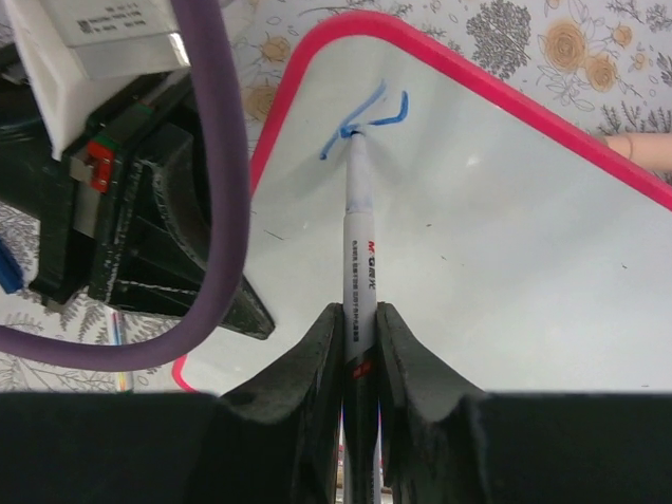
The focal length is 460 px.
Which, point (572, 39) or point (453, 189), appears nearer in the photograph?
point (453, 189)

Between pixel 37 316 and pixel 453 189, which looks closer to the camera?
pixel 453 189

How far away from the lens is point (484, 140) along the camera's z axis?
0.145 metres

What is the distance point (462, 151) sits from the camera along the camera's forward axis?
15.0 centimetres

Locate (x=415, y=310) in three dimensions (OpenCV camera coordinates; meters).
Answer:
(0.038, 0.027, 0.212)

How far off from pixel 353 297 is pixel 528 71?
0.326 m

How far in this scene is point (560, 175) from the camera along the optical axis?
0.151 m

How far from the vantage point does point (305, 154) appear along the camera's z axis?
0.523ft

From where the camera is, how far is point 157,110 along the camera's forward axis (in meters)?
0.167

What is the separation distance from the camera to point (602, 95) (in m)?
0.380

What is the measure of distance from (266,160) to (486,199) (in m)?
0.080

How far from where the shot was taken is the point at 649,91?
388mm

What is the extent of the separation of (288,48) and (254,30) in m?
0.027

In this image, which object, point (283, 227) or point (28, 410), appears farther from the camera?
point (283, 227)

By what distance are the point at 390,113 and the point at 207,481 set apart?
0.130m

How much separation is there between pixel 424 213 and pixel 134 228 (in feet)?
0.370

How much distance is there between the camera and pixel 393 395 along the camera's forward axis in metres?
0.079

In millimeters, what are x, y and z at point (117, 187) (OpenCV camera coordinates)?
(-73, -22, 158)

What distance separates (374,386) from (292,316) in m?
0.121

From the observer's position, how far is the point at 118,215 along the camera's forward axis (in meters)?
0.170

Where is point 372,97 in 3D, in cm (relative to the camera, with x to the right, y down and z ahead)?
(1.1, -4.8, 14.1)

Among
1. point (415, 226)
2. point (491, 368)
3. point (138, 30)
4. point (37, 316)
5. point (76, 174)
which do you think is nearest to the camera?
point (138, 30)

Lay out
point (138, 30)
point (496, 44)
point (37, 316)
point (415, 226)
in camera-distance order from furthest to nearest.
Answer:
point (496, 44), point (37, 316), point (415, 226), point (138, 30)
